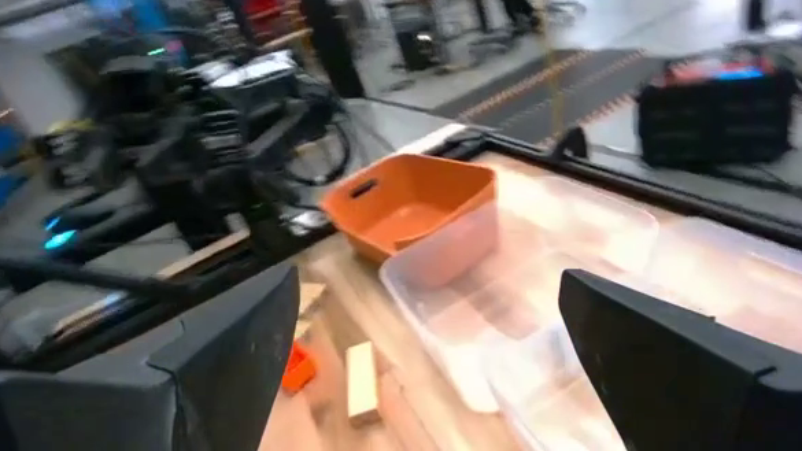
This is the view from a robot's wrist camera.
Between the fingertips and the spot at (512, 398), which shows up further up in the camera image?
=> the fingertips
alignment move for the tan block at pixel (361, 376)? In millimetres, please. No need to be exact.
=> left: 43 mm / down: 217 mm
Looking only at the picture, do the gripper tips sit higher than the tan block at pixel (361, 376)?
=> yes
